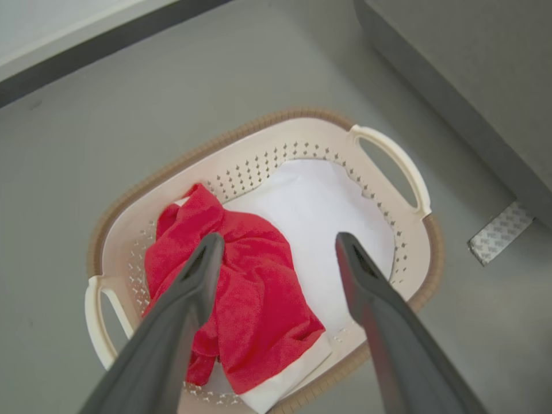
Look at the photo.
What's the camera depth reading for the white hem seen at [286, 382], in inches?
approx. 8.8 inches
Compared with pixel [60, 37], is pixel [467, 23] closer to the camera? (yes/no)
yes
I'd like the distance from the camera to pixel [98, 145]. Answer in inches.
approx. 17.9 inches
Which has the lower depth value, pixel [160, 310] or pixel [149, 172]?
pixel [160, 310]
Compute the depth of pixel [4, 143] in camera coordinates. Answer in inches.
approx. 17.8 inches
